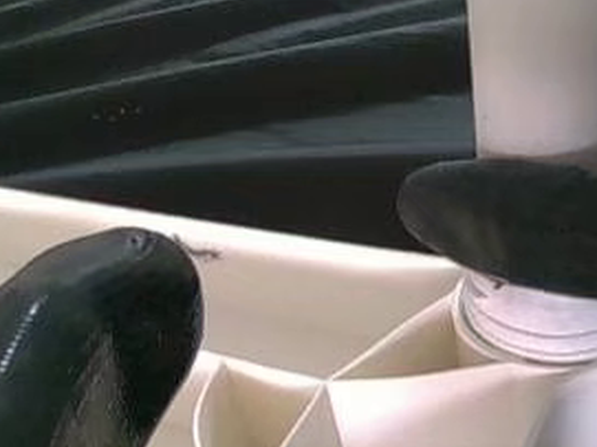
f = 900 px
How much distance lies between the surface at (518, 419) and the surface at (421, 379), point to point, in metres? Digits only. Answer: 0.028
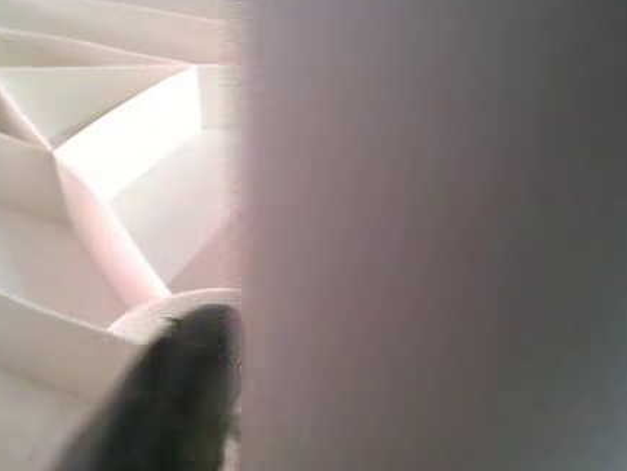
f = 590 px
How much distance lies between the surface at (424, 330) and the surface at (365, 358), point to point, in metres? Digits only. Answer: 0.008
